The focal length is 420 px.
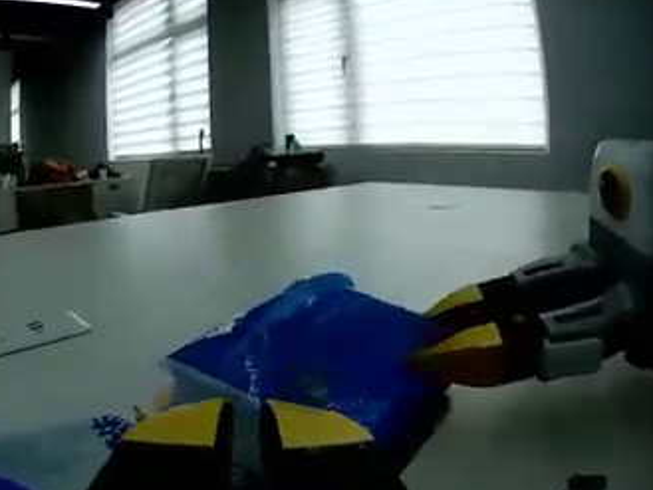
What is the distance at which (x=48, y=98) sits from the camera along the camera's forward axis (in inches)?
184.95

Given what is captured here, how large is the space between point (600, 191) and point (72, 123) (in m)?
5.797

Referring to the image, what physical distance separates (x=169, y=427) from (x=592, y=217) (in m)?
0.246

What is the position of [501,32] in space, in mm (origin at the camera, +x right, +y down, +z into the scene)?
(960, -1065, 1868)

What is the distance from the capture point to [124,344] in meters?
0.288

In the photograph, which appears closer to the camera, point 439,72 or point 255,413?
point 255,413

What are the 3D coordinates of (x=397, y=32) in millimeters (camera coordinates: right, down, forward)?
(454, -1211, 2206)

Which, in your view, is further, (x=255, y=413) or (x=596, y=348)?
(x=596, y=348)

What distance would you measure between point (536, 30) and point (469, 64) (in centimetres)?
43.3

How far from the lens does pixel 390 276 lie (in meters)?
0.472

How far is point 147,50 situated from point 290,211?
3.655 metres

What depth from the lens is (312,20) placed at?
2522 mm

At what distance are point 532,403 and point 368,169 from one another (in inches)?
92.27

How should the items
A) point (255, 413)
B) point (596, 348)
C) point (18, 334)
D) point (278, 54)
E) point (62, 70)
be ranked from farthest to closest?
1. point (62, 70)
2. point (278, 54)
3. point (18, 334)
4. point (596, 348)
5. point (255, 413)

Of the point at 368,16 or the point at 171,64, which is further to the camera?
the point at 171,64

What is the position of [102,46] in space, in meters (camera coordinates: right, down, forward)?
(-2.586, -2.326, 4.032)

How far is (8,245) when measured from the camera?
23.15 inches

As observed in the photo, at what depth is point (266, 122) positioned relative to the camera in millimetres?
2849

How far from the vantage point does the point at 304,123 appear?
2.736m

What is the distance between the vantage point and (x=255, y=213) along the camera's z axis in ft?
3.120

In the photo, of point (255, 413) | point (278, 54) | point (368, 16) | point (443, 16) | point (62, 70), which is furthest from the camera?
point (62, 70)

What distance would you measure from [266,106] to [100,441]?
2891 millimetres

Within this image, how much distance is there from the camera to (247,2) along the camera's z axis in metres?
2.755
